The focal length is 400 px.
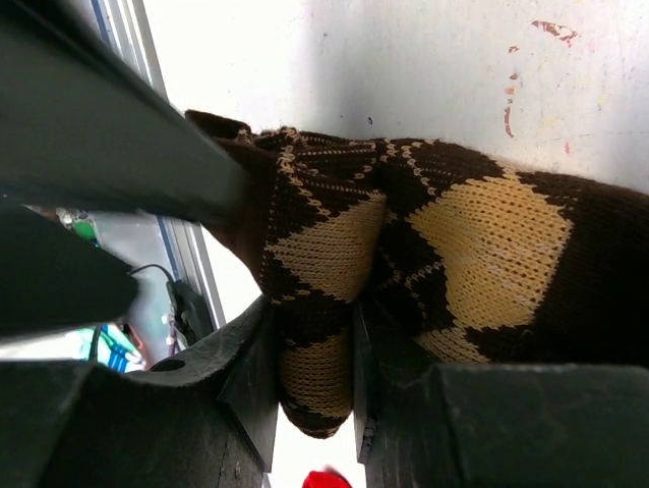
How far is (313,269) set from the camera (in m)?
0.108

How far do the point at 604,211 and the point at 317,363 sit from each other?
82 millimetres

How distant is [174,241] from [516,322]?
0.291 meters

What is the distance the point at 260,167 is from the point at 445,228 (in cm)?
4.9

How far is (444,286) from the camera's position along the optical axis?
0.097 meters

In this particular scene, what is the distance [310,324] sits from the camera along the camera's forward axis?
113 millimetres

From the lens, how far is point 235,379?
7.0cm

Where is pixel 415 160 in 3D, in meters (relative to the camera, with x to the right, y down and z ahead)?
(0.023, -0.021, 0.099)

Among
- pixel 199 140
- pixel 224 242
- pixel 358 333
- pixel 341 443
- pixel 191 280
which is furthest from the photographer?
pixel 191 280

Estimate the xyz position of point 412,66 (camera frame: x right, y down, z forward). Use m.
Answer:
(0.023, -0.046, 0.102)

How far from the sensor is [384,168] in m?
0.106

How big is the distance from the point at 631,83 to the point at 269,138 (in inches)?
3.16

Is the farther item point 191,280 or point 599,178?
point 191,280

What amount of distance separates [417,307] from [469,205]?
0.033 m

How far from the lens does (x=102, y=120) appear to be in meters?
0.056

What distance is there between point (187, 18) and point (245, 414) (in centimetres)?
18.3

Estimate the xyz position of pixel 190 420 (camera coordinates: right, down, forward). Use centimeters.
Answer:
(-1.8, 2.3, 5.3)

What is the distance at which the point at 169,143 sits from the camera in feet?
0.206

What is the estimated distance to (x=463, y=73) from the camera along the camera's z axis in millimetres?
92

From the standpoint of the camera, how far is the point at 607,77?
0.071 m

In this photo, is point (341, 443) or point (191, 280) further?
point (191, 280)

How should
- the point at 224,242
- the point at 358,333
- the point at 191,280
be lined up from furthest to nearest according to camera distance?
the point at 191,280 > the point at 224,242 > the point at 358,333

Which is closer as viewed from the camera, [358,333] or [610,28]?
[610,28]
